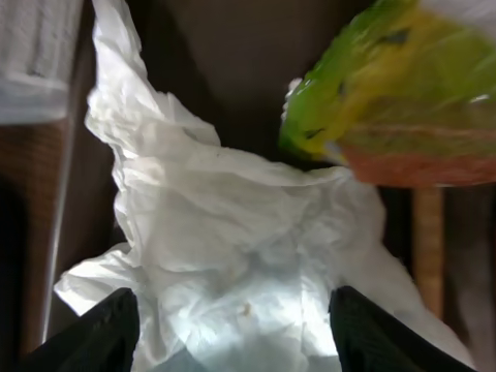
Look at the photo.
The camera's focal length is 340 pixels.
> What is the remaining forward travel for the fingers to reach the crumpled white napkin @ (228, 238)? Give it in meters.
0.007 m ahead.
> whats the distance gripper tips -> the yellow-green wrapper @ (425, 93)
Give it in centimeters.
7.2 cm.
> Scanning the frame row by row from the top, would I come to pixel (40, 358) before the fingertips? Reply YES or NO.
NO.
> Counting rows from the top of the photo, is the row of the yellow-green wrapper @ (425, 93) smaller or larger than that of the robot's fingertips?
The row number is smaller for the yellow-green wrapper @ (425, 93).
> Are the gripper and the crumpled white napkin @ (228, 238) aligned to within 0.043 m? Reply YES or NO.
YES.
